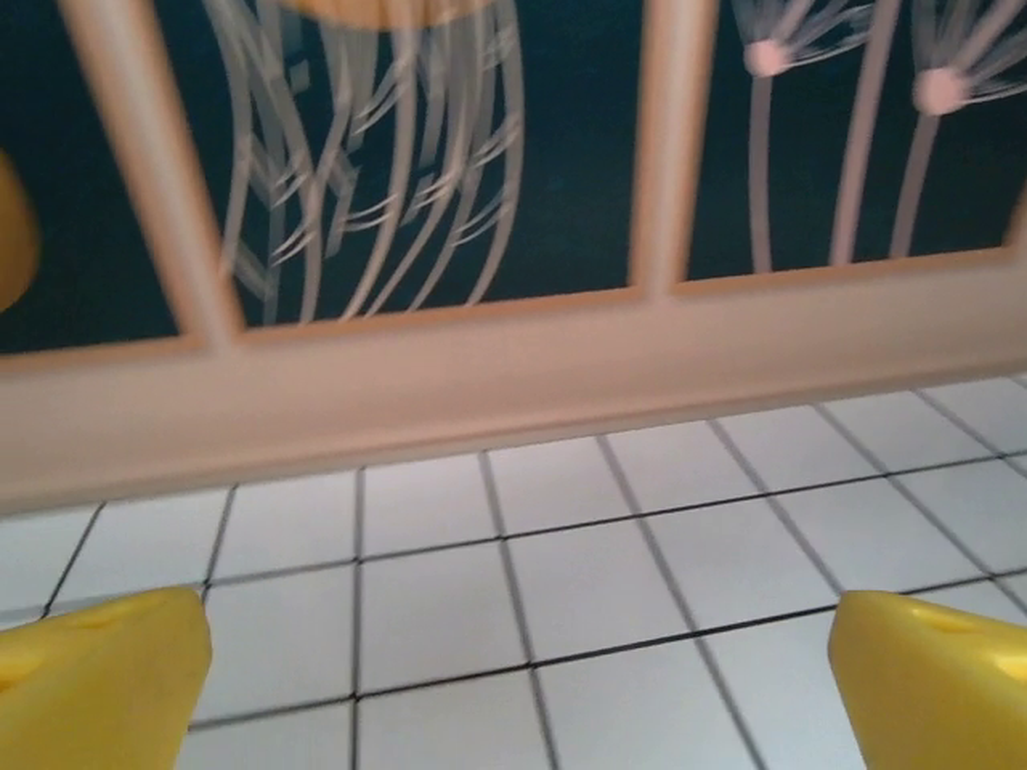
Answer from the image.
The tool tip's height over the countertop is 25.2 cm.
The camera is 33.2 cm above the countertop.
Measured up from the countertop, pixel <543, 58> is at 28.3 cm.
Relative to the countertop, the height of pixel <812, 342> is 3.6 cm.
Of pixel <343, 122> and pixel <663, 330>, pixel <663, 330> is lower.
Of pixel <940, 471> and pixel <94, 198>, pixel <94, 198> is higher.
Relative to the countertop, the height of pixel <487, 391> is 2.9 cm.
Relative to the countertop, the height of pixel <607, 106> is 25.0 cm.
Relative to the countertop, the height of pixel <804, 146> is 21.2 cm.
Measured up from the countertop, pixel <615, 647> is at 0.0 cm.
